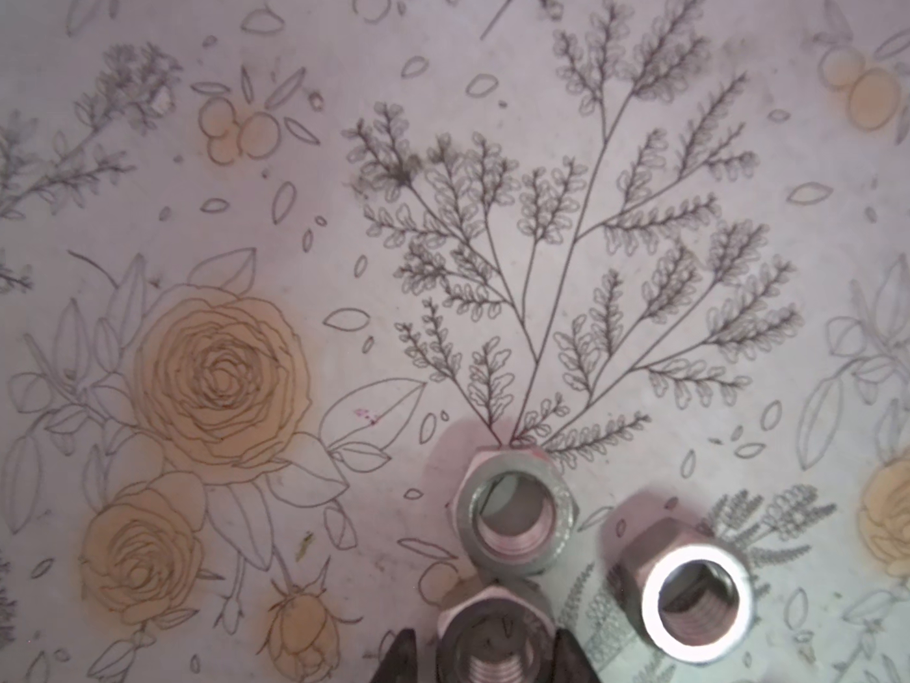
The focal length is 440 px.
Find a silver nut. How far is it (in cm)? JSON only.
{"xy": [688, 602], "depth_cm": 9.4}
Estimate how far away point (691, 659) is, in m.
0.089
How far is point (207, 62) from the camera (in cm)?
9.0
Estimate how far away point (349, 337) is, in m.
0.092
